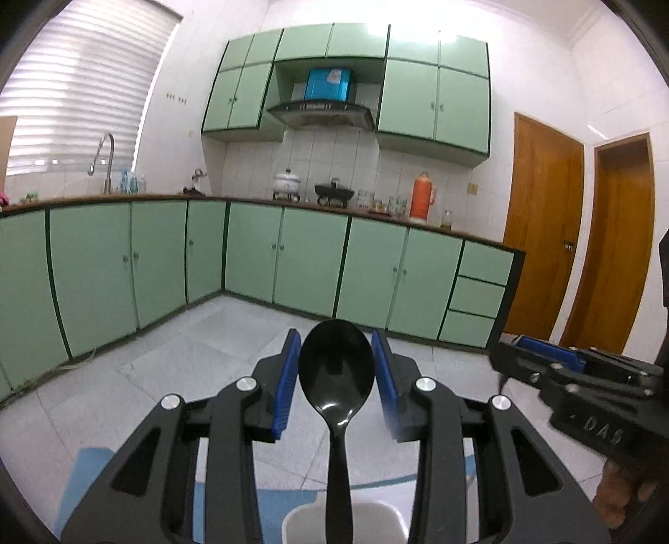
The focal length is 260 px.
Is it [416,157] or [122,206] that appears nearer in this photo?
[122,206]

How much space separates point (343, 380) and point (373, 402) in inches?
43.15

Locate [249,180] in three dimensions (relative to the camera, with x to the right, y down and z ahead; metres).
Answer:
(-0.833, -0.902, 2.262)

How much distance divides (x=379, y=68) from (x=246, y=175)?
1.563 meters

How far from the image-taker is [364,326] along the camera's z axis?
170.9 cm

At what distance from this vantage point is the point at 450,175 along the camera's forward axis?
185.1cm

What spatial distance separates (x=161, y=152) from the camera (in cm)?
148.0

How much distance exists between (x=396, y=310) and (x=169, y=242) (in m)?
1.474

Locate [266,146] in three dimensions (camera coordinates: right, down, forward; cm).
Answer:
(-66.3, -121.8, 216.2)

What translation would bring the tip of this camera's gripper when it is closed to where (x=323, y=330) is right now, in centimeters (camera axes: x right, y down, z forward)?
(-0.6, -1.0, -1.9)

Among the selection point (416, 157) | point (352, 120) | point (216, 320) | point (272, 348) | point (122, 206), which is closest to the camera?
point (122, 206)

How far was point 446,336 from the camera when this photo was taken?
1.585 meters

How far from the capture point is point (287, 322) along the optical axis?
5.620 ft

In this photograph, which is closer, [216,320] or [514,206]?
[216,320]

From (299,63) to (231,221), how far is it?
4.662 feet

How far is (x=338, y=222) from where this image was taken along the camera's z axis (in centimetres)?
159.8

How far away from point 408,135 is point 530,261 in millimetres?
1524

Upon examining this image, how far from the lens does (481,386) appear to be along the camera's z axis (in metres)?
1.214

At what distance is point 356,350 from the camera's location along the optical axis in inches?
4.18

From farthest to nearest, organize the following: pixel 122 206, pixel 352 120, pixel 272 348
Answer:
pixel 352 120
pixel 272 348
pixel 122 206

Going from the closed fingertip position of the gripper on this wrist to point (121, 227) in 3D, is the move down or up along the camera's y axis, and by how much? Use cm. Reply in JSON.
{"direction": "up", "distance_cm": 26.4}

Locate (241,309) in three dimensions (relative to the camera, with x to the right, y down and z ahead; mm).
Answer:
(-693, 246, 1771)

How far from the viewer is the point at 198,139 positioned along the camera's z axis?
181.5 centimetres

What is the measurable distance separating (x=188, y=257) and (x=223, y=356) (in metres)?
0.709

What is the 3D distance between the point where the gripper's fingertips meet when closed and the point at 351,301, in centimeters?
157.3

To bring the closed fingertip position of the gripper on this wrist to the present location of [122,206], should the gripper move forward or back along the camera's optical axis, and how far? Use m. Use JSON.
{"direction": "forward", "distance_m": 0.754}

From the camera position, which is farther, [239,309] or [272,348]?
[239,309]
